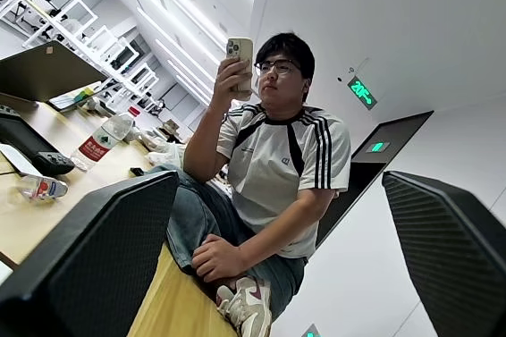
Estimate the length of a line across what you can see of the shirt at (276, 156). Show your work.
True span ≈ 45.3 cm
Endpoints: (228, 179), (344, 124)
Span in the image = √((344 - 228)² + (179 - 124)²) = 128 px
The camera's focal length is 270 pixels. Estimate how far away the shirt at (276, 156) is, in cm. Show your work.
Distance = focal length × true span / span in the image = 270 × 45.3 / 128 = 95.6 cm
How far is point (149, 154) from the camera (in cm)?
143.9
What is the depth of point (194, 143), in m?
0.86
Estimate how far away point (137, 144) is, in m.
1.52
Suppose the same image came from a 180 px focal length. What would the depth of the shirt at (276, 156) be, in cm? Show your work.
Distance = focal length × true span / span in the image = 180 × 45.3 / 128 = 63.7 cm
